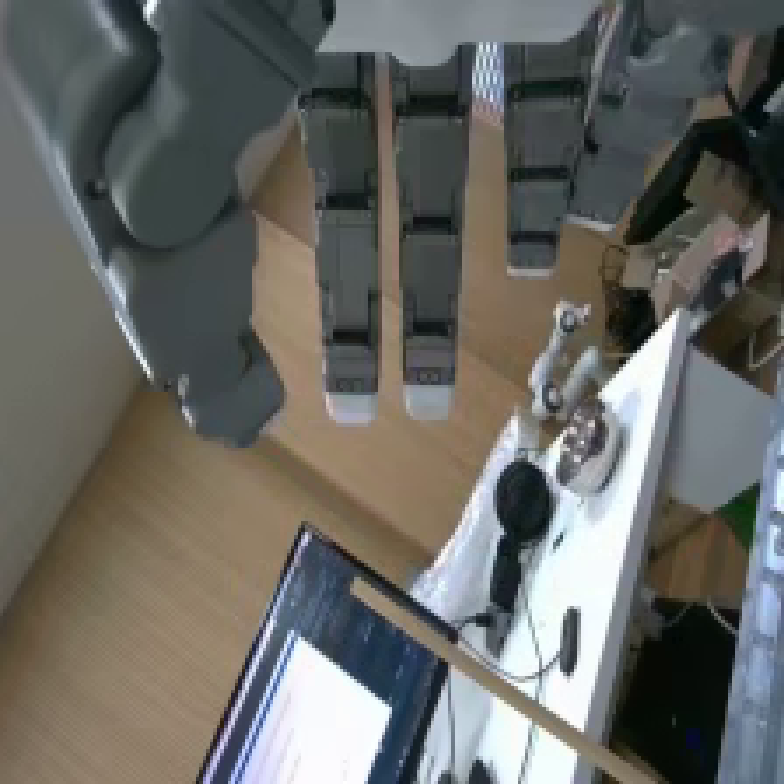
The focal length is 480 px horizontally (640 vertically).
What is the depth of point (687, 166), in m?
1.986
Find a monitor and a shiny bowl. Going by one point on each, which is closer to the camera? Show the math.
Monitor: pixel (316, 684), depth ~ 83.1 cm
Shiny bowl: pixel (589, 449), depth ~ 66.4 cm
Compare the depths: 66.4 < 83.1
Closer: shiny bowl
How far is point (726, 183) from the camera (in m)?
1.895
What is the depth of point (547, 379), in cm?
248.5
